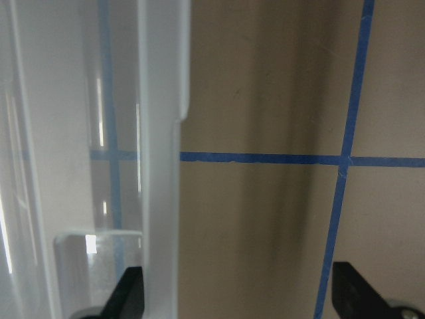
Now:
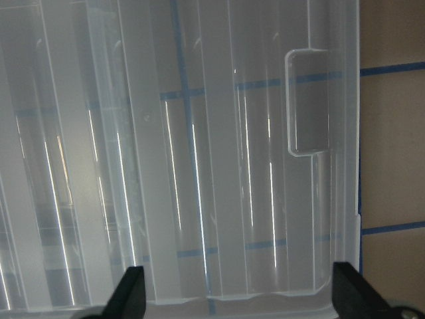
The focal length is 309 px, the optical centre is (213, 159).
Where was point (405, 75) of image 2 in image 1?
[411, 172]
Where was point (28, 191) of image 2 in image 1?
out of view
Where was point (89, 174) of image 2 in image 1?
out of view
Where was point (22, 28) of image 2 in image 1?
out of view
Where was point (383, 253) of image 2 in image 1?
out of view
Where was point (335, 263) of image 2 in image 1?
on the gripper
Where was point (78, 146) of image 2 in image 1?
out of view
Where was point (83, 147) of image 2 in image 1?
out of view
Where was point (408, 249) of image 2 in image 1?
out of view
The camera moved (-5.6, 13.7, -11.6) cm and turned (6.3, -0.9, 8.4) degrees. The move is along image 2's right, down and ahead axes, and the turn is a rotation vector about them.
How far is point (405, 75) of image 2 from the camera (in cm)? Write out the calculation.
Same point in image 1: (411, 172)
Lens distortion: small
Without the rotation = (411, 172) rotated by (-6.3, 0.9, -8.4) degrees = (421, 176)
Parallax in y = 176 − 75 = 101 px
Pixels from centre = 176 − 159 = 17 px
Depth = (focal length × move down − pixels from centre × move ahead) / parallax = (309 × 13.7 − 17 × (-11.6)) / 101 = (4233.3 − (-197.2)) / 101 = 4430.5 / 101 = 43.9 cm
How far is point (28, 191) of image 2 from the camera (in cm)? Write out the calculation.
Same point in image 1: out of view, so can't triangulate
Estimated depth ≈ 43.8 cm
